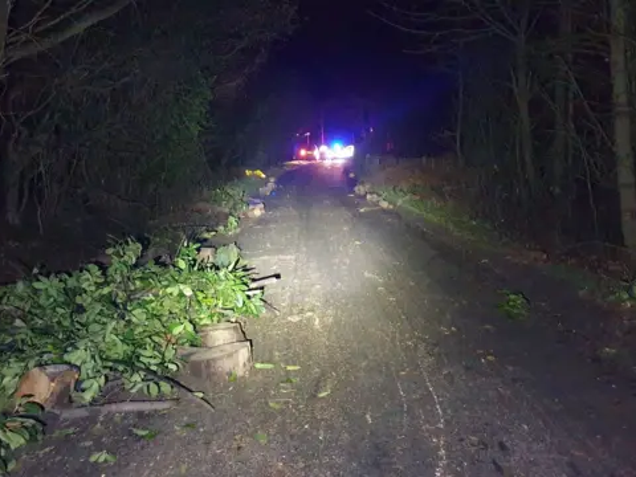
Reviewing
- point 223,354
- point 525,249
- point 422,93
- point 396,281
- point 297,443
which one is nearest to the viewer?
point 297,443

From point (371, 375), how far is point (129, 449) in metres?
2.40

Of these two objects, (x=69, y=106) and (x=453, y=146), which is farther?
(x=453, y=146)

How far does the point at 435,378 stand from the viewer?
5.98m

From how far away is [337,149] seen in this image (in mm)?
68670

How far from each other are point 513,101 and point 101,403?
1394 cm

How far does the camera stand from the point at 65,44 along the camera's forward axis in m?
11.1

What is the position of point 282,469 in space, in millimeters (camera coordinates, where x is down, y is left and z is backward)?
(1579, 241, -4317)

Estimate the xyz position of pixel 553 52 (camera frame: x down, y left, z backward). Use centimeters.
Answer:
(-301, -380, -1030)

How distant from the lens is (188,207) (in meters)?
17.8

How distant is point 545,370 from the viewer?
617 cm

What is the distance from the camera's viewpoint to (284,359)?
6.58 metres

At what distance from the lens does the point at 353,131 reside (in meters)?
78.1

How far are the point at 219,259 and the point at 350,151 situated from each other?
185 ft

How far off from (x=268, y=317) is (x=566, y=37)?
6009mm

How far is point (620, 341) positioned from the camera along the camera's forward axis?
6.96 m

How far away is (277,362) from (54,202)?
26.8ft

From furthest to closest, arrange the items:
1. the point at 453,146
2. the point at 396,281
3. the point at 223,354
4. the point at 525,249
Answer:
1. the point at 453,146
2. the point at 525,249
3. the point at 396,281
4. the point at 223,354

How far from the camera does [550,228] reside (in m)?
12.8

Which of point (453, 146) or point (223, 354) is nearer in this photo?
point (223, 354)

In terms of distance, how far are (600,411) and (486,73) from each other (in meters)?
14.1

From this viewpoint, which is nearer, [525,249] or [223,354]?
[223,354]

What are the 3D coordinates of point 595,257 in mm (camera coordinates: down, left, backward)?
(315, -4552, -10461)
